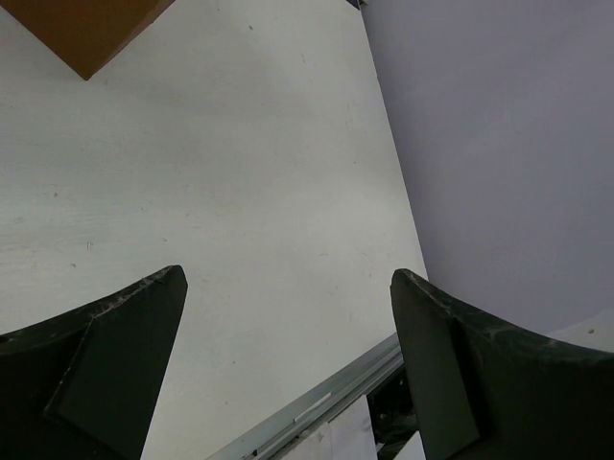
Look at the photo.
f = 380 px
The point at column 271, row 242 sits 45.5 cm from the camera.
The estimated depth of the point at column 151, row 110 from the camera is 36.6 cm.
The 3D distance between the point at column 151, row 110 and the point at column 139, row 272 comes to 16.0 cm.
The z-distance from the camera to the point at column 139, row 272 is 32.4 cm.
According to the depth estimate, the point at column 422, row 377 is 11.1 cm from the camera.
